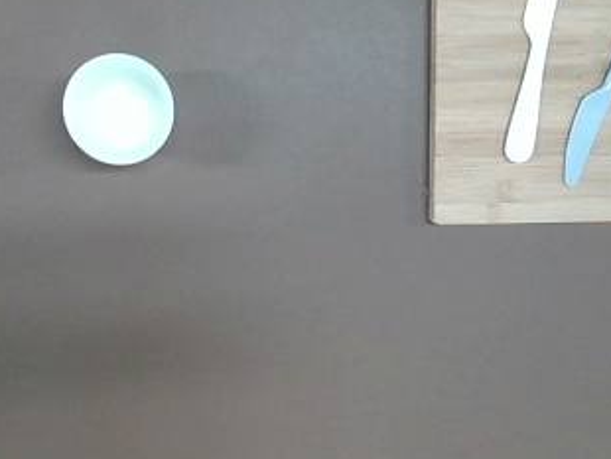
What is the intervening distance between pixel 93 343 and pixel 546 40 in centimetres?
43.5

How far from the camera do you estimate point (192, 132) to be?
60.4 centimetres

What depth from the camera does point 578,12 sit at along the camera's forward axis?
1.993ft

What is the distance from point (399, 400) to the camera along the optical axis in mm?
650

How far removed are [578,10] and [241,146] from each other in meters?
0.282

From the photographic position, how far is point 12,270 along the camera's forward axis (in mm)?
604

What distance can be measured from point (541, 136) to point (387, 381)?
234 mm

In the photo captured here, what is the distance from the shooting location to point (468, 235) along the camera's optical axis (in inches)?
25.06

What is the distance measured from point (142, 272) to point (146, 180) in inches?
2.98

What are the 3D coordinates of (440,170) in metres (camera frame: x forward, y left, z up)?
(0.615, -0.106, 0.047)

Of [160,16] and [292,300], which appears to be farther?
[292,300]

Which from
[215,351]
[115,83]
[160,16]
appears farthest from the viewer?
[215,351]

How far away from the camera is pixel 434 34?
1.973ft

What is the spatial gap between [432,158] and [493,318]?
0.145 metres

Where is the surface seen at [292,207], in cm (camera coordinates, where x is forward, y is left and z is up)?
(62.0, 1.2, 1.8)

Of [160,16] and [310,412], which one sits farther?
[310,412]

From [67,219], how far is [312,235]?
7.80 inches

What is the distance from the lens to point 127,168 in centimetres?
60.3

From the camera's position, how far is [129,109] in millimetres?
548

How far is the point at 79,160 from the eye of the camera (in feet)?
1.963

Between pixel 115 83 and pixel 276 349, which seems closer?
pixel 115 83

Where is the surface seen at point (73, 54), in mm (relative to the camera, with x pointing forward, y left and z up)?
(588, 183, 138)

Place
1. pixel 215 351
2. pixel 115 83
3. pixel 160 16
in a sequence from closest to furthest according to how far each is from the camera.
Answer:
pixel 115 83, pixel 160 16, pixel 215 351
